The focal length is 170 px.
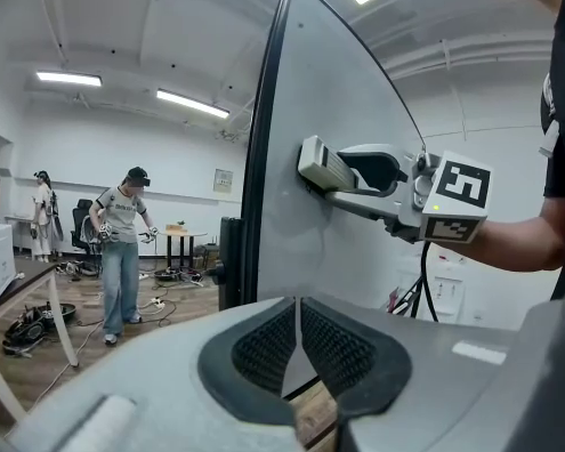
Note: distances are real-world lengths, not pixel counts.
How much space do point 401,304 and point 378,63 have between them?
0.994m

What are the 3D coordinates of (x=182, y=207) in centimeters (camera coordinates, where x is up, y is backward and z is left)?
(38.7, -351.7, 219.7)

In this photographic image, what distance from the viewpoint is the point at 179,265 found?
317.7cm

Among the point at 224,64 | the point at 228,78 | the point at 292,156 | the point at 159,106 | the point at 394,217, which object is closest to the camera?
the point at 394,217

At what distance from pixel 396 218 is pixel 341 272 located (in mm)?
175

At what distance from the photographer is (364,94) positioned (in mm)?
354

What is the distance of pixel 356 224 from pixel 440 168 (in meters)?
0.214

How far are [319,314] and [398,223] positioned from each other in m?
0.162

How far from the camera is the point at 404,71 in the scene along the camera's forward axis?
4.029 feet

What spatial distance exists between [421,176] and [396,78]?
2376 millimetres

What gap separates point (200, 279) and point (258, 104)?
3.229 meters

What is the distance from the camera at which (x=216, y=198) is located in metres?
3.927

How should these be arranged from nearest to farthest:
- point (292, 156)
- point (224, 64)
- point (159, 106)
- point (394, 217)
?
point (394, 217) < point (292, 156) < point (224, 64) < point (159, 106)

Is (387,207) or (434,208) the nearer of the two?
(434,208)

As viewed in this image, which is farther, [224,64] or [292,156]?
[224,64]

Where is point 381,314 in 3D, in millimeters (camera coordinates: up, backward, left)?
(-45, -73, -48)

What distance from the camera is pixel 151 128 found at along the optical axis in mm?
2905

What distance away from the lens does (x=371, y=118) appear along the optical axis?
37.6 centimetres

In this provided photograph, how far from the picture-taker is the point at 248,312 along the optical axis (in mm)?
93

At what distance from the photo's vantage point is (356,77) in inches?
12.91

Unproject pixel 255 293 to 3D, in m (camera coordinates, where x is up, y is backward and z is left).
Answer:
(-0.081, -0.201, 0.033)

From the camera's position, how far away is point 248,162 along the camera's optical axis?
0.192 metres

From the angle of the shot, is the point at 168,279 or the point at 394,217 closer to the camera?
the point at 394,217
